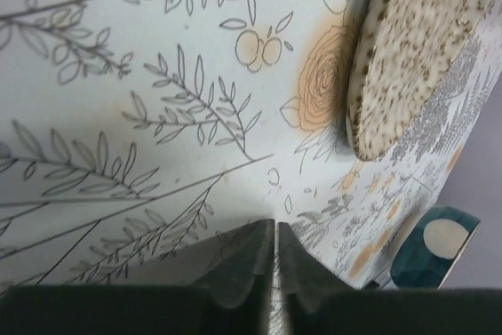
The beige speckled round plate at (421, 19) sits 116 millimeters from the gripper's fingertips.
